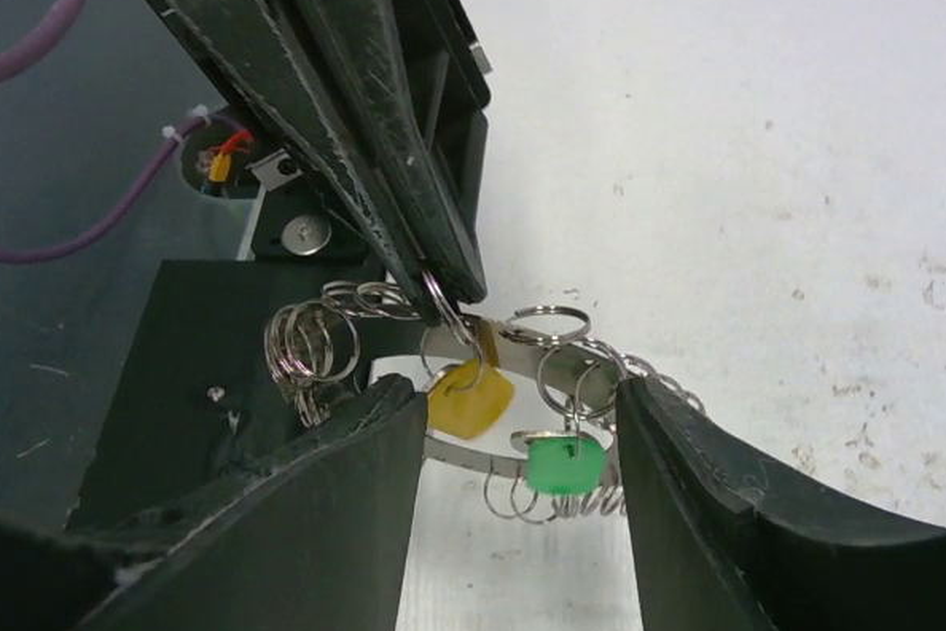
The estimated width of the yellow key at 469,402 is 0.018 metres.
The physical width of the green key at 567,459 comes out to 0.018 metres.
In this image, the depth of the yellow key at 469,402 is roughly 0.167 metres.
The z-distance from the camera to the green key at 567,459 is 0.166 metres.
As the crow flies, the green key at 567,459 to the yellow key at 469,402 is 0.027 metres.
